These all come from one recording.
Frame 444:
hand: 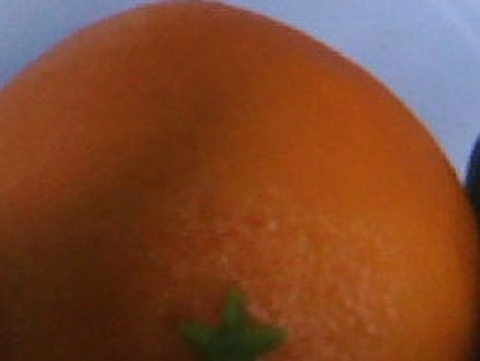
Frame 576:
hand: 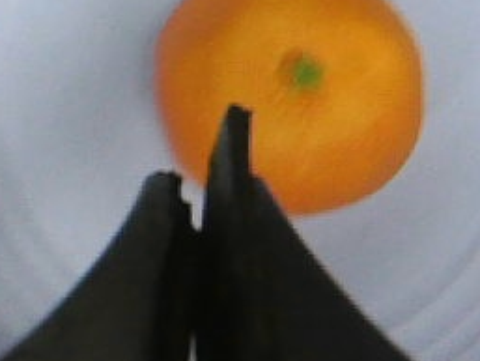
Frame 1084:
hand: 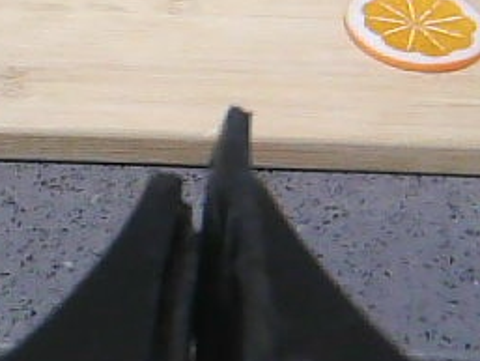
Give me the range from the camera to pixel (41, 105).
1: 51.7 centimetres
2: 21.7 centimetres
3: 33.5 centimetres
3
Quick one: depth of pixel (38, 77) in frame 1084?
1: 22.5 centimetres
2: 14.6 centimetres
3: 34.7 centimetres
3
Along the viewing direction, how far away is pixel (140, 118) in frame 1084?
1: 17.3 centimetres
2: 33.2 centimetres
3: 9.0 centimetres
2
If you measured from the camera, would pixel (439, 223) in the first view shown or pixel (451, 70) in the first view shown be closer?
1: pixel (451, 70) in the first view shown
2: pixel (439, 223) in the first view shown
2
